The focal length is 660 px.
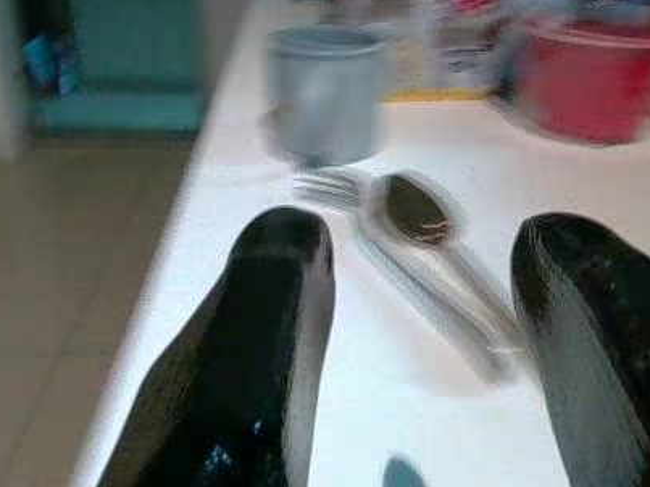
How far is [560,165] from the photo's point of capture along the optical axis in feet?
1.45

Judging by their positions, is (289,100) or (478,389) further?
(289,100)

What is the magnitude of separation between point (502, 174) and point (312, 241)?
359mm

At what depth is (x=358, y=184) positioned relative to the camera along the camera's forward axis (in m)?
0.40

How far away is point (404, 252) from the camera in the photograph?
1.096 feet

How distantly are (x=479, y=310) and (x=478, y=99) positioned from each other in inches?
12.58

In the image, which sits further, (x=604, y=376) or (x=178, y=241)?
(x=178, y=241)

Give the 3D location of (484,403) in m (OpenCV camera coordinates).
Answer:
(0.059, 0.059, 0.244)

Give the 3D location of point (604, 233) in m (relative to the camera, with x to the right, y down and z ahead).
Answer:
(0.038, -0.001, 0.087)

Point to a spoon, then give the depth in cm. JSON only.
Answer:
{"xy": [412, 215], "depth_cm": 35.2}

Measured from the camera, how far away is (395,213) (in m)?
0.35

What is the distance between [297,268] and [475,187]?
1.127 feet

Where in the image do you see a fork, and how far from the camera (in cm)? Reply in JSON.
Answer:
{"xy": [341, 195], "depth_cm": 38.8}

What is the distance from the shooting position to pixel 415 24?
20.57 inches

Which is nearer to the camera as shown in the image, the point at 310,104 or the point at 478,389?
the point at 478,389

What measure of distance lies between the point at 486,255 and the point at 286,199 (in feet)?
0.40

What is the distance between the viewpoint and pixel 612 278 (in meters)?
0.08

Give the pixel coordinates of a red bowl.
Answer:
[595, 78]

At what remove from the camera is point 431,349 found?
27.0cm

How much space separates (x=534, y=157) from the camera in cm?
45.6

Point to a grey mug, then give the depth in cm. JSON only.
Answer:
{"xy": [325, 94], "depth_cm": 40.2}
